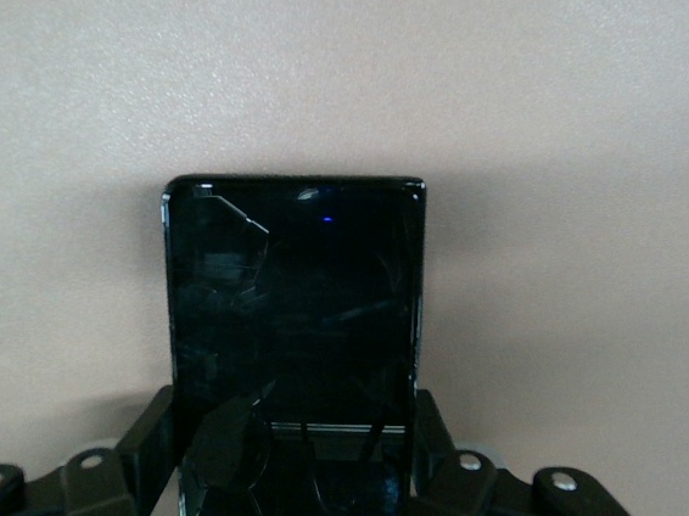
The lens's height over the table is one hundred thirty-nine millimetres.
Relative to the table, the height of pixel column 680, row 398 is zero millimetres.
